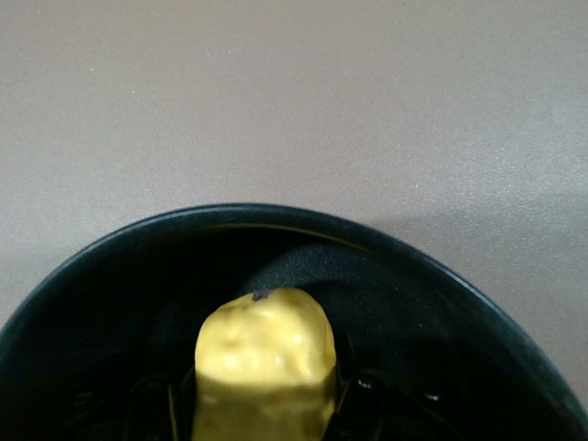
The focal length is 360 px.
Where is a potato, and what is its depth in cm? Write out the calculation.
Location: (265, 363)
Edges: (195, 364), (335, 364)
Apparent size = 335 - 195 = 140 px
Real size: about 4.6 cm
Depth = focal length * real size / apparent size = 360 * 4.6 / 140 = 11.8 cm
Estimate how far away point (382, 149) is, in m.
0.162
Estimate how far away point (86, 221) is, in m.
0.187
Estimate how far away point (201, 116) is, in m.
0.177
